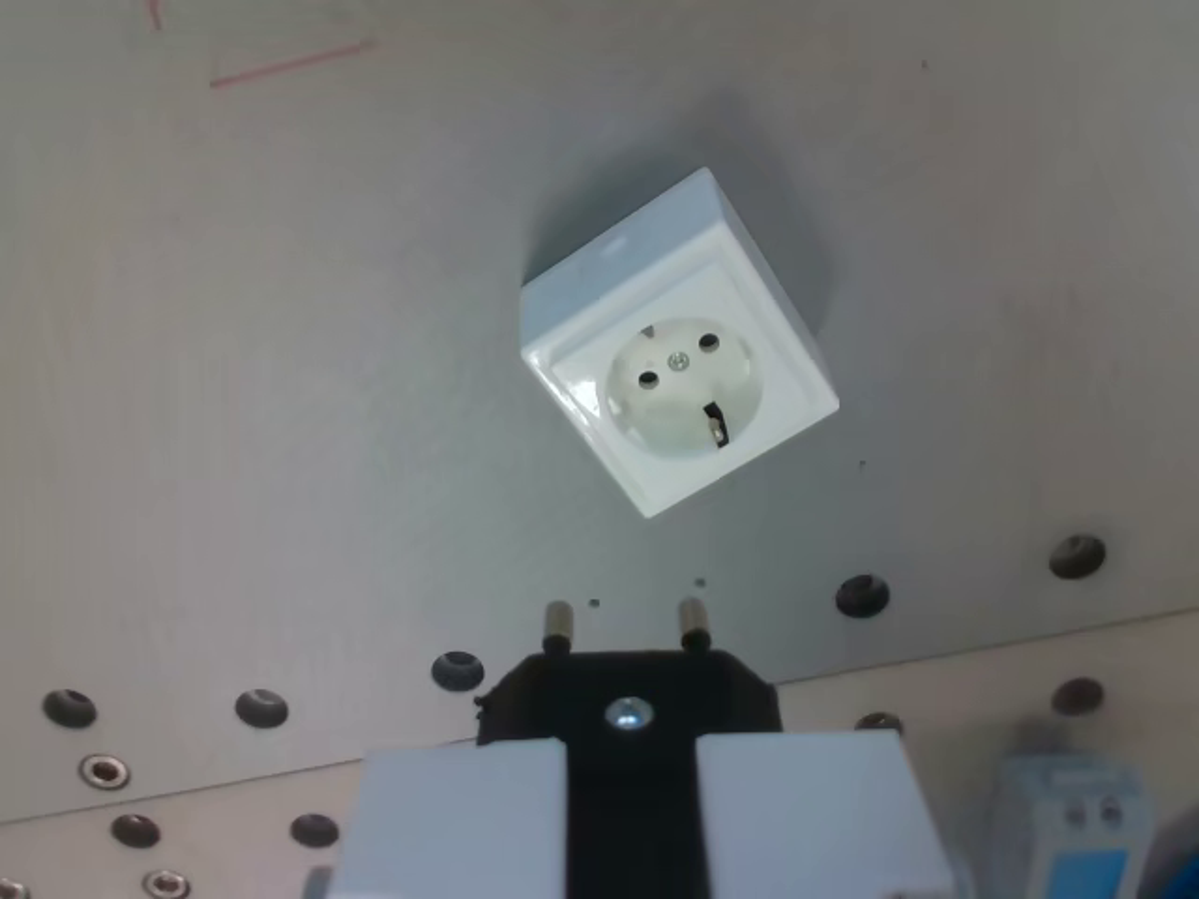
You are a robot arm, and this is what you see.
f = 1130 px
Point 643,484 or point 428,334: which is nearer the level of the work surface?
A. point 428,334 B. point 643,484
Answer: A
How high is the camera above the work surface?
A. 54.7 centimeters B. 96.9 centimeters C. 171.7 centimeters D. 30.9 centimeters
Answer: D
